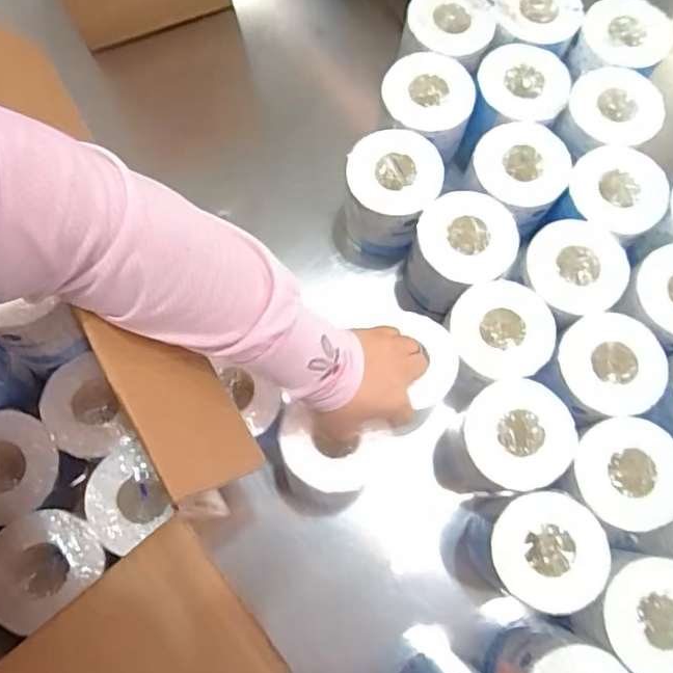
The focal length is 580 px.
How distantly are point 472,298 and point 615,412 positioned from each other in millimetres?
167

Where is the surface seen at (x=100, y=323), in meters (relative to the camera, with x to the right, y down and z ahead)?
(-0.140, -0.008, 0.340)

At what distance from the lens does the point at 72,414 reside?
0.53 meters

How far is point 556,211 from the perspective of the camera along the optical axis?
62.1 cm

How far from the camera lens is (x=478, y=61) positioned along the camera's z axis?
0.67m

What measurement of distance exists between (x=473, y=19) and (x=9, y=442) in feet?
2.19

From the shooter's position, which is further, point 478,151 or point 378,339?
point 478,151

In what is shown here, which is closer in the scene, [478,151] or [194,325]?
[194,325]

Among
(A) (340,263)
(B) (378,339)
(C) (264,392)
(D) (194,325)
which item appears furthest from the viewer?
(A) (340,263)

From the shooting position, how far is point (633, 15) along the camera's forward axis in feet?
2.21

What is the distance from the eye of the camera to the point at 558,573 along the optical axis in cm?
50.6

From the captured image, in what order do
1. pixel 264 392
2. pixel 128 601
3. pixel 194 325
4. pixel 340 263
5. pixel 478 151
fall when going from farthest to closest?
pixel 340 263 > pixel 478 151 > pixel 264 392 > pixel 194 325 > pixel 128 601

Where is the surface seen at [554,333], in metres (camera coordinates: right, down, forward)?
(0.211, -0.002, 0.574)

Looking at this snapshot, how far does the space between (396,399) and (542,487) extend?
0.17 meters

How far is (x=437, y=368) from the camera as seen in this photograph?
21.85 inches

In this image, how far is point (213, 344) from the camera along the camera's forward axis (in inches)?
14.75

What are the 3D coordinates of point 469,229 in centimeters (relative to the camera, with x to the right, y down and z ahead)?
(13.5, -10.9, 59.8)

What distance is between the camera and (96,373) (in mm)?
540

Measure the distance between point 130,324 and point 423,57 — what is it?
490 mm

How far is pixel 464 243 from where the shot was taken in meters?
0.60

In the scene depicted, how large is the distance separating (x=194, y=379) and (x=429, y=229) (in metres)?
0.32

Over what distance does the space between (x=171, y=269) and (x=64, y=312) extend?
190mm

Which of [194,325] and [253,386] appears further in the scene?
[253,386]
